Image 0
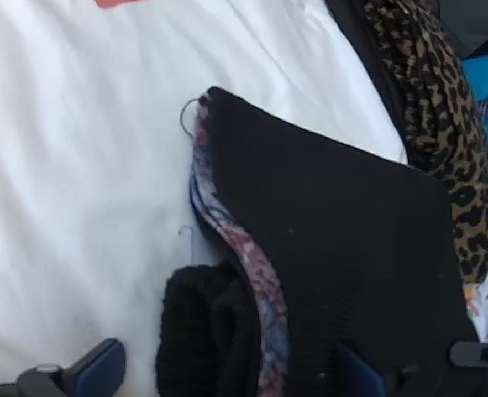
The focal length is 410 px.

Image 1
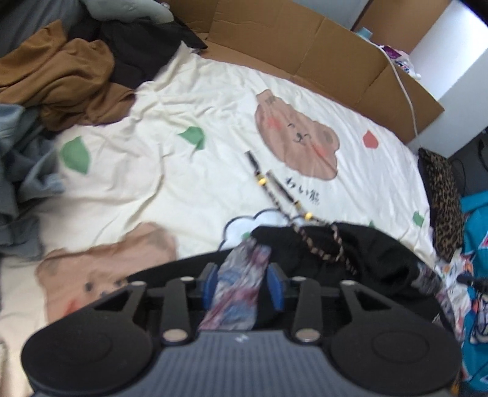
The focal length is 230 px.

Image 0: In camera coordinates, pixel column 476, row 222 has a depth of three hundred forty-six millimetres.
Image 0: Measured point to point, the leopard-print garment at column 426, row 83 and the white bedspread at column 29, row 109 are three hundred seventeen millimetres apart.
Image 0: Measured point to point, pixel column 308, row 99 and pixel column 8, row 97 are one hundred ninety-six millimetres apart.
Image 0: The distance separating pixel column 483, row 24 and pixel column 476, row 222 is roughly six hundred forty-nine millimetres.
